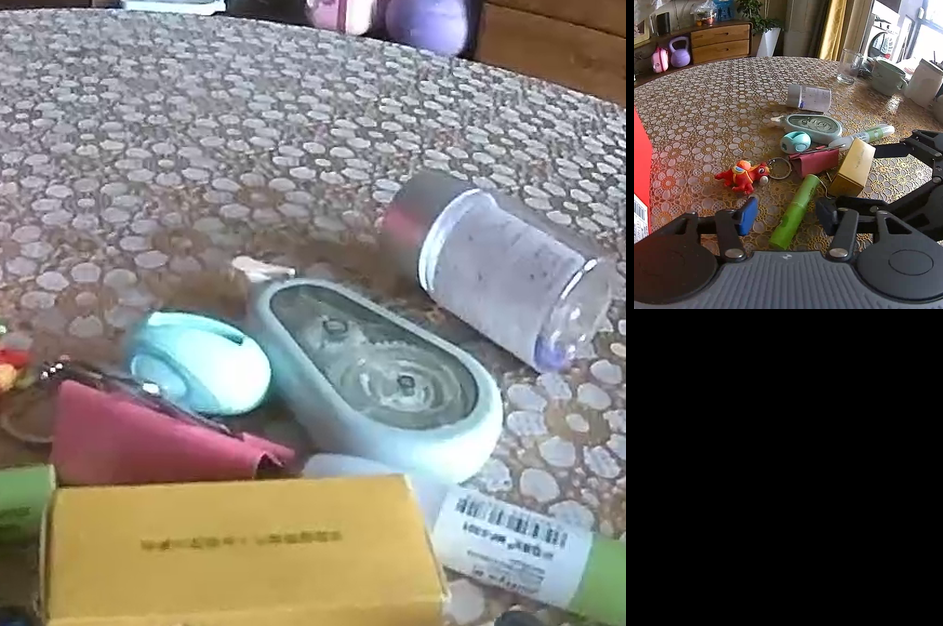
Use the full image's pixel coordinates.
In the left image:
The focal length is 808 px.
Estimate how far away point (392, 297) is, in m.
0.259
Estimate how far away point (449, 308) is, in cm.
23.8
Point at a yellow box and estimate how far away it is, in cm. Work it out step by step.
Pixel: (239, 587)
Opposite edges: (41, 598), (444, 582)
Size in the image = sqrt((444 - 41)**2 + (598 - 582)**2) = 403 px
Physical size ~ 7.0 cm
Distance from the camera = focal length * physical size / size in the image = 808 * 7.0 / 403 = 14.0 cm
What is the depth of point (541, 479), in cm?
20.3
